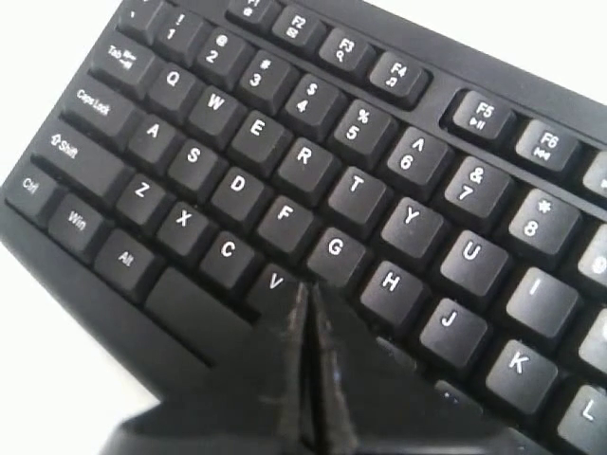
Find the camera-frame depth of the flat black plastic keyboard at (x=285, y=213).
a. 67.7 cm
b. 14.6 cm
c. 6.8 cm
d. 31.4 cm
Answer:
b
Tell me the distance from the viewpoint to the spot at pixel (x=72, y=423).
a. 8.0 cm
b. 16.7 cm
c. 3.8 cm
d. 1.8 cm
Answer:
b
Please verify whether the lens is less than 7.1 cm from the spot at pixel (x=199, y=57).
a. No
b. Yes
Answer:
a
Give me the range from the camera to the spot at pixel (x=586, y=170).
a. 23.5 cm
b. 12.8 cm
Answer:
b
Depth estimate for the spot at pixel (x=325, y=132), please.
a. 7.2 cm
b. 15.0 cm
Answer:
b
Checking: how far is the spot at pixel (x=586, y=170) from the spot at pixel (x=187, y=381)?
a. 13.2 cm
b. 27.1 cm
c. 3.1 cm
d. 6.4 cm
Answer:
a
